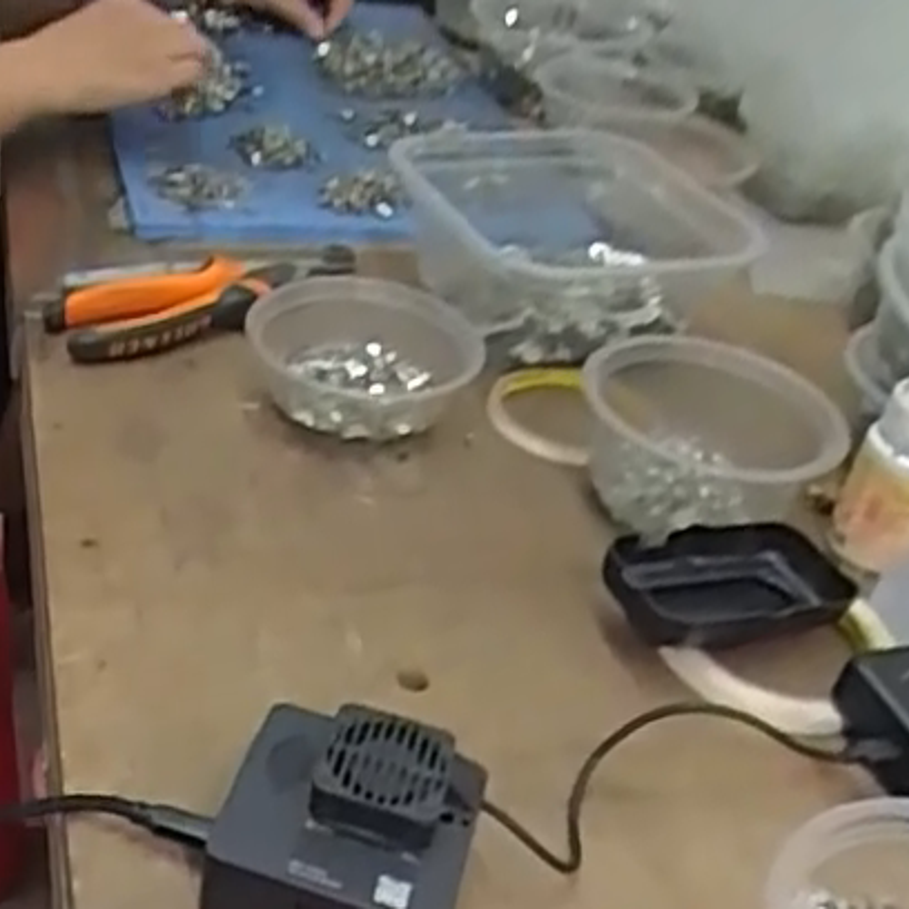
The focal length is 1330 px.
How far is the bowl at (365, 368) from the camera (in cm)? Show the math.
Edges: (252, 358), (485, 358)
Physical span parallel to the image plane ~ 11.6 cm
Span in pixels = 485 - 252 = 233 px
Distance = focal length * physical span / span in pixels = 1330 * 11.6 / 233 = 66.2 cm
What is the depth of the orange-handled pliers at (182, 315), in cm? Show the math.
Edges: (45, 328), (355, 268)
Physical span parallel to the image plane ~ 17.5 cm
Span in pixels = sqrt((355 - 45)**2 + (328 - 268)**2) = 316 px
Distance = focal length * physical span / span in pixels = 1330 * 17.5 / 316 = 73.7 cm
